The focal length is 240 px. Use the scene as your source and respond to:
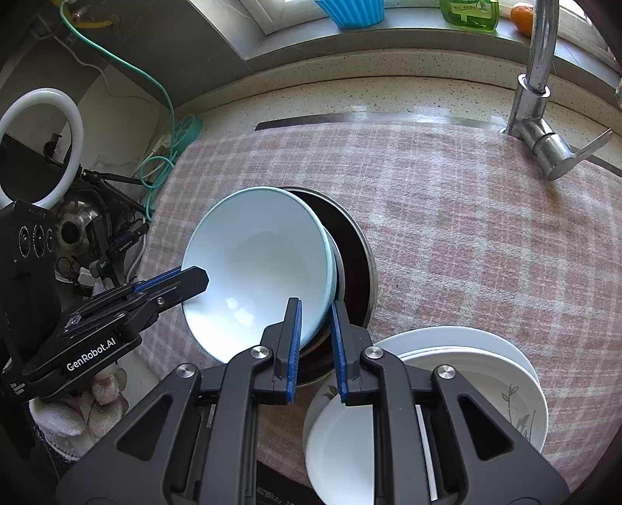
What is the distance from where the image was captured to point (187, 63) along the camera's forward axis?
35.7cm

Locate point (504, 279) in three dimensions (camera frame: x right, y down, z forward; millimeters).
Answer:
(159, 28, 151)

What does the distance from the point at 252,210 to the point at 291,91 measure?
1.154ft

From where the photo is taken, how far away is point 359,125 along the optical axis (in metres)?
0.26

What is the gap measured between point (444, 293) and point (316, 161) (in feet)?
0.64

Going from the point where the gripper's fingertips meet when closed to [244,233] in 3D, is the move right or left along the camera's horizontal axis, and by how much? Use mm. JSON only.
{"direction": "left", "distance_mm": 49}

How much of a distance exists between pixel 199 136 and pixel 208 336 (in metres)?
0.51

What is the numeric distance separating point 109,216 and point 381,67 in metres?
0.80

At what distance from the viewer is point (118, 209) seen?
535 mm

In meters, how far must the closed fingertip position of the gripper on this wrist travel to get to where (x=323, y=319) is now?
0.02

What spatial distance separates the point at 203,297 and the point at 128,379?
49.4 centimetres

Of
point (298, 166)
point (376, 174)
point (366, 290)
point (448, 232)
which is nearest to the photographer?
point (366, 290)

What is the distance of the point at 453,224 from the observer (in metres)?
0.18

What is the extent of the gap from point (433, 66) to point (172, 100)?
644mm

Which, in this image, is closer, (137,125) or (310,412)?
(310,412)

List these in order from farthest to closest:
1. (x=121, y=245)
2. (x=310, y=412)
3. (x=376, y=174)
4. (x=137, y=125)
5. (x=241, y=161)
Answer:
(x=137, y=125), (x=121, y=245), (x=241, y=161), (x=376, y=174), (x=310, y=412)

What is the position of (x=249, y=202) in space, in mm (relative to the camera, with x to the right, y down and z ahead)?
(-41, -28, 152)

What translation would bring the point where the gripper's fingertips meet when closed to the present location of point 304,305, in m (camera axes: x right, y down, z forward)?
(-0.006, -0.002, 0.010)

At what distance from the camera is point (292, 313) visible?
10.6 centimetres

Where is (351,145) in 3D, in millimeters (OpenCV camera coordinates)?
(44, -114, 252)

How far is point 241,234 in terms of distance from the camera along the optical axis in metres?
0.16

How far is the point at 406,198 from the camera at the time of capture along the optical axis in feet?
0.68

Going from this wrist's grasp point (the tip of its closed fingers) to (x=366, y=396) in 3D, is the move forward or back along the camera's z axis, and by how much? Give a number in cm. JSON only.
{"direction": "back", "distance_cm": 6.3}

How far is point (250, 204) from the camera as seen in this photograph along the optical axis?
5.98 inches

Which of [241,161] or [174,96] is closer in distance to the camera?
[241,161]

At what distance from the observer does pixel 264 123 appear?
0.38 meters

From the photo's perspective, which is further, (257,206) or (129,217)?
(129,217)
